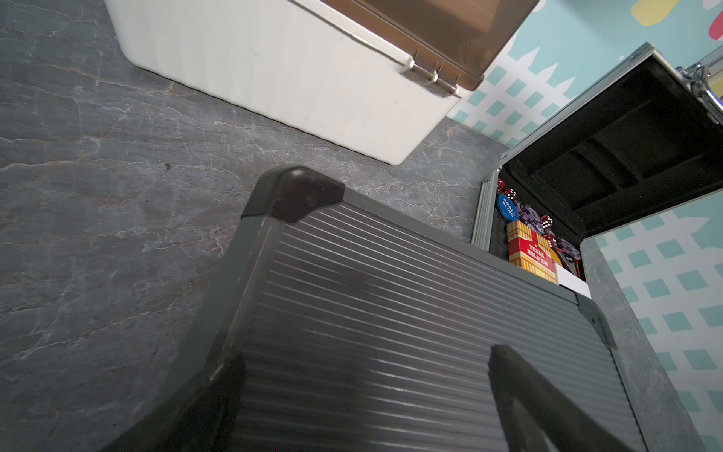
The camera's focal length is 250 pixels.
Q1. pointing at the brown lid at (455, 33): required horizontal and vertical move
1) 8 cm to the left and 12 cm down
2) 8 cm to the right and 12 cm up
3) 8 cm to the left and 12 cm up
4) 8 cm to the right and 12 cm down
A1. 2) 8 cm to the right and 12 cm up

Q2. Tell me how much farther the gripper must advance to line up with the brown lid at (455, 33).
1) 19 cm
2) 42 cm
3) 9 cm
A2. 1) 19 cm

